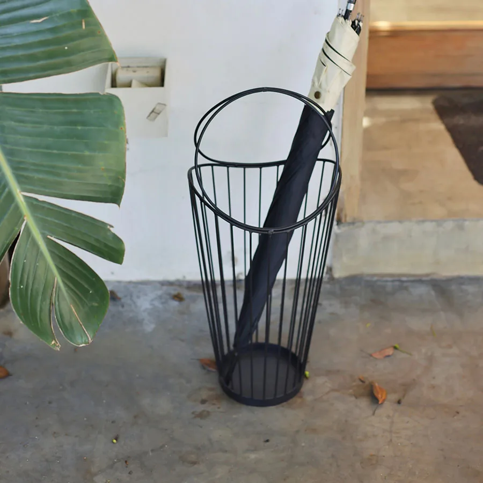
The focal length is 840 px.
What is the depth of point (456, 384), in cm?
165.6
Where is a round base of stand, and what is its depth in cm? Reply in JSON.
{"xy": [264, 375], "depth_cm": 157.1}
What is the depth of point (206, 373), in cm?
169.6
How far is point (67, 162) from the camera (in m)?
1.276
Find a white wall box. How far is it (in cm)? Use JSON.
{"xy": [140, 95], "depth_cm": 158.8}
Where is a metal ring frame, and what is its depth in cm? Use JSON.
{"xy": [199, 152], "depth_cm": 144.9}
